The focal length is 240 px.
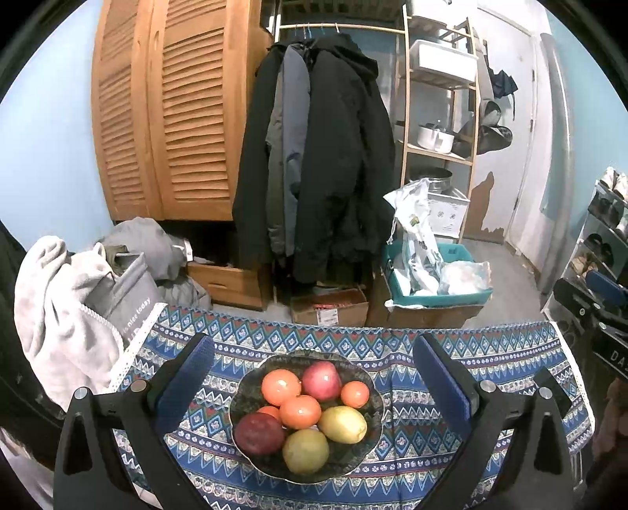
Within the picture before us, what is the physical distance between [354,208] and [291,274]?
293 mm

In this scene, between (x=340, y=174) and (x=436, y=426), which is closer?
(x=436, y=426)

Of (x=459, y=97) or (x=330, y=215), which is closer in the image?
(x=330, y=215)

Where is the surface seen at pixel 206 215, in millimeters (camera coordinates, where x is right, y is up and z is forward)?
(-370, 173, 776)

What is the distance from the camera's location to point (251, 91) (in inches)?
21.42

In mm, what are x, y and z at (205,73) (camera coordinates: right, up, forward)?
(-319, 571, 493)

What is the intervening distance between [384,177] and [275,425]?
0.651 m

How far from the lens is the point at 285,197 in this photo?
0.616 metres

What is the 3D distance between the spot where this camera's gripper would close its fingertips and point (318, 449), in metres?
0.257

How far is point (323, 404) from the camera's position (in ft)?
1.134

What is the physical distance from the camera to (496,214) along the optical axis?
1502mm

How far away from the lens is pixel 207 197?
2.419 feet

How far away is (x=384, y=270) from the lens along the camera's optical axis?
742 millimetres

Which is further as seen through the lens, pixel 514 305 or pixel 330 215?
pixel 514 305

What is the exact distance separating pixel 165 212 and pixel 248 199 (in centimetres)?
40.7

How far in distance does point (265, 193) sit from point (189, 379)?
60.9 cm

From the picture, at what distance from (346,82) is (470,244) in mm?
1598

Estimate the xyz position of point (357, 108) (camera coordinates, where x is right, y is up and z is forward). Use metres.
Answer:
(0.123, 0.426, 0.547)

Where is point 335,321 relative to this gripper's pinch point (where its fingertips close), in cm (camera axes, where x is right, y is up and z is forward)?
(8.5, -16.9, 71.4)

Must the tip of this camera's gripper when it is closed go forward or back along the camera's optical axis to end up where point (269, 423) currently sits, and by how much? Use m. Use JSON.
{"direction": "forward", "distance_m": 0.146}

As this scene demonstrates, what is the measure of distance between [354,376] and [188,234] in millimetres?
914

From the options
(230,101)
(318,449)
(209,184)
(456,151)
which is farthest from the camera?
(456,151)

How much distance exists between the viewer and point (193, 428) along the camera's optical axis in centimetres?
31.0

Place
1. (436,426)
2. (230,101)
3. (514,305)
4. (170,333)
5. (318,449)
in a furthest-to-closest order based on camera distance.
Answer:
(514,305)
(230,101)
(170,333)
(436,426)
(318,449)

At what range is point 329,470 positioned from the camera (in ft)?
0.880

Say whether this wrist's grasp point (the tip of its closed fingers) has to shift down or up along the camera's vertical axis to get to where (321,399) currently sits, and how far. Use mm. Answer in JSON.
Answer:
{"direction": "down", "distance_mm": 178}

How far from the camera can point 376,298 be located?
2.643ft
